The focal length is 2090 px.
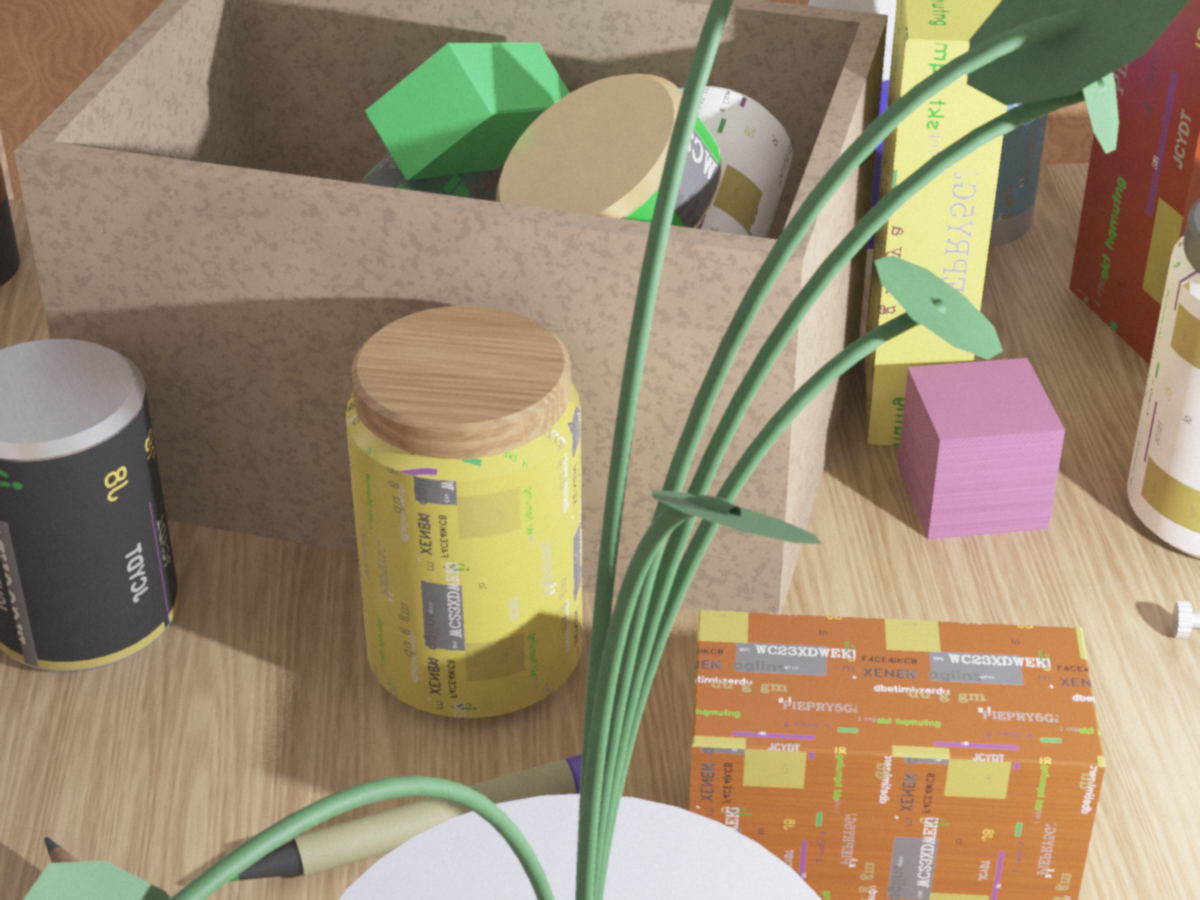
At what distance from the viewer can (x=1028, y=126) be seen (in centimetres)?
101.6

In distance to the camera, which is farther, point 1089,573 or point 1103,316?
point 1103,316

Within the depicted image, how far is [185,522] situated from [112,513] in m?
0.111

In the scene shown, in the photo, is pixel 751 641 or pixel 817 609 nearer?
pixel 751 641

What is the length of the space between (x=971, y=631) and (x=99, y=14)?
821mm

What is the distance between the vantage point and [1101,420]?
3.065 feet

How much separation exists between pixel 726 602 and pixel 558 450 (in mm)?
135

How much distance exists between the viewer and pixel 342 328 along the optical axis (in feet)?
2.602

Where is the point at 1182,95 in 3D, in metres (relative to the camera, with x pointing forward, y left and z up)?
(0.896, -0.250, 0.152)

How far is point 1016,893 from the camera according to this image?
0.692 meters

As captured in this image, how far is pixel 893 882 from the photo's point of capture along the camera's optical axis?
69.3 cm

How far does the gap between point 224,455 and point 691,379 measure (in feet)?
0.674

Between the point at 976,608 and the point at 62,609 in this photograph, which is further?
the point at 976,608

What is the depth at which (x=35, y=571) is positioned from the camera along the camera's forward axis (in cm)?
76.8

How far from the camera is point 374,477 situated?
2.372 feet

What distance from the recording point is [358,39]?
3.077 ft

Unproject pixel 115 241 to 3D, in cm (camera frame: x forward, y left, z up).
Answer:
(79.6, 18.5, 8.0)
